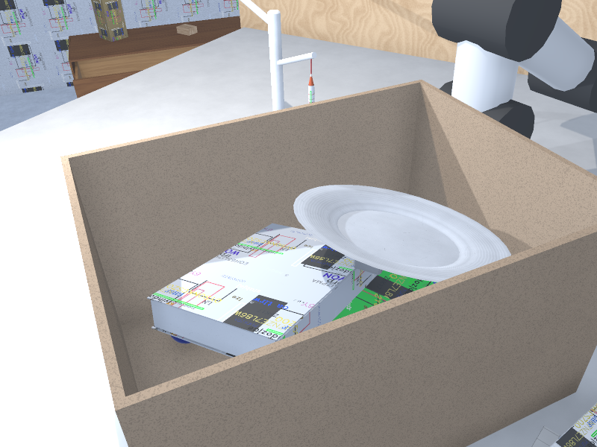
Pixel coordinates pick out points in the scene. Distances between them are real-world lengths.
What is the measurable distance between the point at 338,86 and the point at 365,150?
0.591m

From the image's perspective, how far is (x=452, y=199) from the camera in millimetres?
624

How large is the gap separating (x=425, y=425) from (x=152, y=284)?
0.335m

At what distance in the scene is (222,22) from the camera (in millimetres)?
2016

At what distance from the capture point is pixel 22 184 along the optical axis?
2.905 feet

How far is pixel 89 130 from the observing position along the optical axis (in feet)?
3.428

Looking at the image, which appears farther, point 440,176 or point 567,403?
point 440,176

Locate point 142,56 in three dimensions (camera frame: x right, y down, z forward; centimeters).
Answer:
(-54.5, -58.4, 188.7)

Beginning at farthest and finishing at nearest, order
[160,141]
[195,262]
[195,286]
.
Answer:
[195,262], [160,141], [195,286]

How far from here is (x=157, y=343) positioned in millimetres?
595

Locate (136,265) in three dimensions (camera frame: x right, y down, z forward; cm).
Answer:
(-17.6, 4.6, 58.8)

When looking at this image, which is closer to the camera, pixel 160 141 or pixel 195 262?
pixel 160 141

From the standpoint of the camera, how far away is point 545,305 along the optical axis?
0.411 metres

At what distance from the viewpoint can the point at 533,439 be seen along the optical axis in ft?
1.621

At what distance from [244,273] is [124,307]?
211mm

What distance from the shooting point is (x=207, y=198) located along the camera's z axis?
1.906 feet

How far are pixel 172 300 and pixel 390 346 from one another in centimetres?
18.0

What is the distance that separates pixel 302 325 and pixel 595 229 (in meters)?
0.223

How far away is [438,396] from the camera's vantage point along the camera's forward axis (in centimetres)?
41.5

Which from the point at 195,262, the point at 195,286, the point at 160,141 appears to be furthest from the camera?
the point at 195,262

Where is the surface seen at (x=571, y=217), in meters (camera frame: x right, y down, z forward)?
(0.239, -0.006, 0.473)

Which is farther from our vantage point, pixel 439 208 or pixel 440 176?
pixel 440 176

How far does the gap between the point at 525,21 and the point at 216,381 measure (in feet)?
1.841
